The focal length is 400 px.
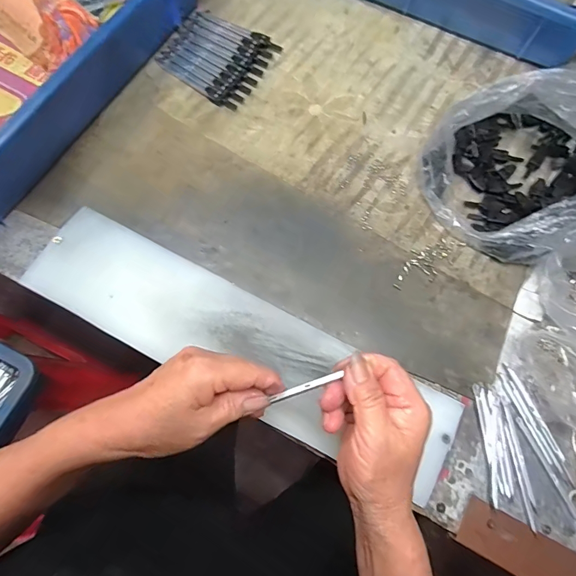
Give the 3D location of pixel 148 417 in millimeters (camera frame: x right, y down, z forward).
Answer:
(-86, 80, 249)

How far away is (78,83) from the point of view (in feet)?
1.241

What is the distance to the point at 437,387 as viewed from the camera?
1.202ft

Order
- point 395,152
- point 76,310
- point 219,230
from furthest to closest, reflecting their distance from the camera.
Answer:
point 395,152, point 219,230, point 76,310

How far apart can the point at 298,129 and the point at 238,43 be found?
0.128 metres

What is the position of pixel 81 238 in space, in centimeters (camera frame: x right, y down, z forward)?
(-19.4, -4.7, 37.8)

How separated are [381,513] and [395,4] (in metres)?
0.542

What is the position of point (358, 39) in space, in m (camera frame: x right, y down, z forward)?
(0.085, -0.301, 0.488)

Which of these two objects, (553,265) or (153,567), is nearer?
(153,567)

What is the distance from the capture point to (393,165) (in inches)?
17.30

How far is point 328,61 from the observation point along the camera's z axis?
47.7cm

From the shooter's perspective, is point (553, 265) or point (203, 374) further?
point (553, 265)

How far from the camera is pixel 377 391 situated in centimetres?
26.3

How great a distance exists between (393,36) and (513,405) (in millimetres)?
436

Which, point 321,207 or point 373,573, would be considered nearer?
point 373,573

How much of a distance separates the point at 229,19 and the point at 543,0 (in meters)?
0.342

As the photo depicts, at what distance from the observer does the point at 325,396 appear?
0.919 ft

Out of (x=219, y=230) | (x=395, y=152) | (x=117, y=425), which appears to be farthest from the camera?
(x=395, y=152)

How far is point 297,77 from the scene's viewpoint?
0.465 meters

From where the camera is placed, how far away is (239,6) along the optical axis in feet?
1.600

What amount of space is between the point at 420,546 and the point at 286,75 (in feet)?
1.542

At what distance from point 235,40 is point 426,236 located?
311 millimetres

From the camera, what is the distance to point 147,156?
1.373 feet
